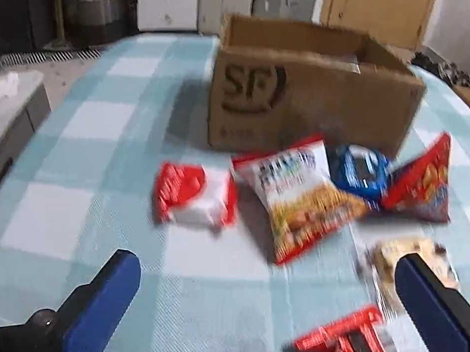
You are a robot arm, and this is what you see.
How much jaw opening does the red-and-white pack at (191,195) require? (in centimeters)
About 7.8 cm, judging by the image.

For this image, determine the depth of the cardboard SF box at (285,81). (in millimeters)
Estimated at 287 mm.

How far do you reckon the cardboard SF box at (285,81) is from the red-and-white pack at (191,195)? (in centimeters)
14.1 cm

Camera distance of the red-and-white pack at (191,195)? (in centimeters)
I'd estimate 26.6 cm.

